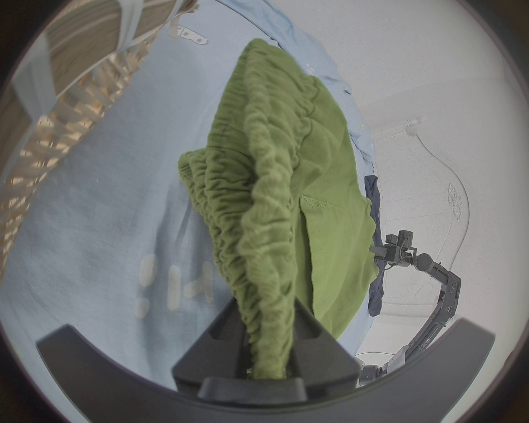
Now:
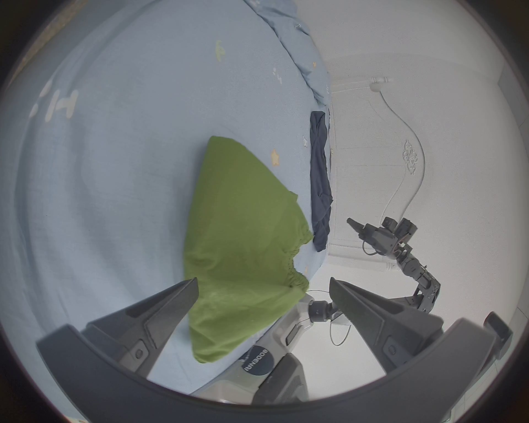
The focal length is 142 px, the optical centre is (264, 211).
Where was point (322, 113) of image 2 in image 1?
[374, 177]
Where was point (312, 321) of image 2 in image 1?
[361, 384]
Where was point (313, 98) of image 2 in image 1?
[362, 159]
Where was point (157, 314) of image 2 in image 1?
on the gripper
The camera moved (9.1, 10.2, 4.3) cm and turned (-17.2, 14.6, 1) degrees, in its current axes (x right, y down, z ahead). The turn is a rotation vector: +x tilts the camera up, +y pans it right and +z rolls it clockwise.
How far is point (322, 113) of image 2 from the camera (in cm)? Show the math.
Match in image 1: (374, 177)
Lens distortion: too large to triangulate
Estimated depth ≈ 50.4 cm
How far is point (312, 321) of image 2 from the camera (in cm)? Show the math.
Match in image 1: (361, 384)
Lens distortion: too large to triangulate
Estimated depth ≈ 44.2 cm
